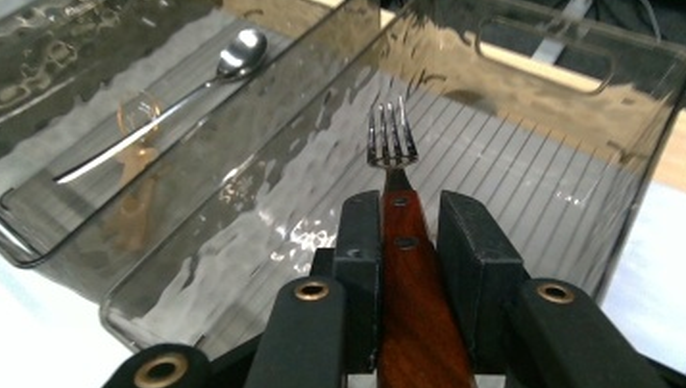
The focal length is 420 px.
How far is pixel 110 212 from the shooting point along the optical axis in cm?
19.0

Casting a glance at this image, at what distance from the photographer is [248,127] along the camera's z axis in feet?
0.786

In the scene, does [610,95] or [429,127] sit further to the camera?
[429,127]

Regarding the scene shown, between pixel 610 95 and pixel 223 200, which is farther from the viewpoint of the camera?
pixel 610 95

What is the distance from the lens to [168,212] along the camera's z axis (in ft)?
0.720

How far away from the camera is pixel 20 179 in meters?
0.309

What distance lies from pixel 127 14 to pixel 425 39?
23.7 centimetres

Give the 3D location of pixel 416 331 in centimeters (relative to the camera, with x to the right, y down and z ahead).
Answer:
(1.3, 2.5, 7.6)

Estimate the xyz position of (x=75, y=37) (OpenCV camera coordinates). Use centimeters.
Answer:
(-19.7, -11.6, 31.8)

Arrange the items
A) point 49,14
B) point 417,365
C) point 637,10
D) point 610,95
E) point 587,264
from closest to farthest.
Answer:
1. point 417,365
2. point 587,264
3. point 610,95
4. point 49,14
5. point 637,10

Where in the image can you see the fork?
[394,152]

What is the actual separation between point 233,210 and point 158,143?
144 mm

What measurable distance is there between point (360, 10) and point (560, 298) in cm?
25.3

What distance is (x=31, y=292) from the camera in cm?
25.6

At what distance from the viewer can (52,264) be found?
0.179 metres

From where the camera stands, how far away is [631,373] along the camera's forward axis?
0.049 m

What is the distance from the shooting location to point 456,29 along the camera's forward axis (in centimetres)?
27.8

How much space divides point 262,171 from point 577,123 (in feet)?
0.676
